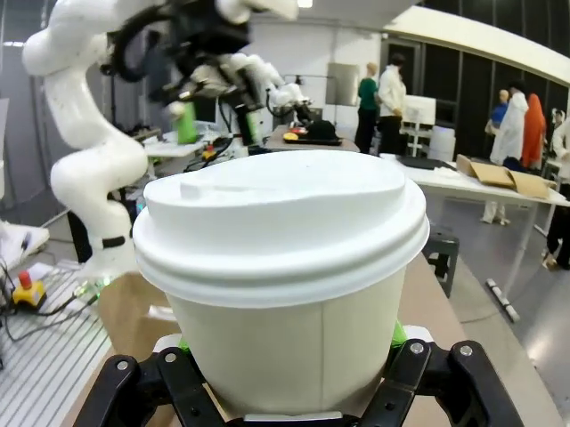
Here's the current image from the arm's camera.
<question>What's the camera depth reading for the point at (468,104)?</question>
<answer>5.70 m</answer>
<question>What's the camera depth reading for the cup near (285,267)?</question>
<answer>0.07 m</answer>
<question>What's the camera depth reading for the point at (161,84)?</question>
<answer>0.27 m</answer>
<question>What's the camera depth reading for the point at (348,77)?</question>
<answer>5.75 m</answer>
